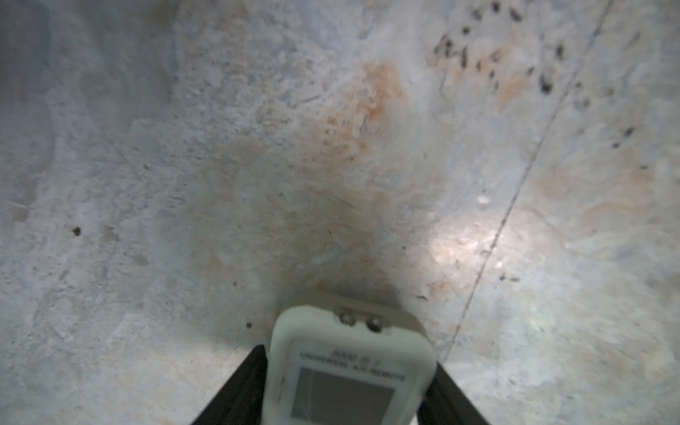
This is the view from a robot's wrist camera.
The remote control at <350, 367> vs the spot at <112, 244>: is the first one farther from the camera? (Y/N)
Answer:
N.
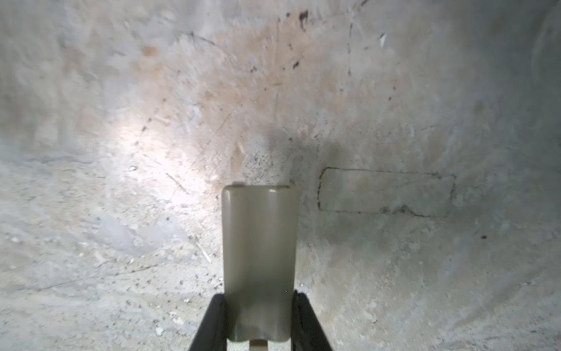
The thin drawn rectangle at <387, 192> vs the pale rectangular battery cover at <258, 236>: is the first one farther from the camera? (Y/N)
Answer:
Y.
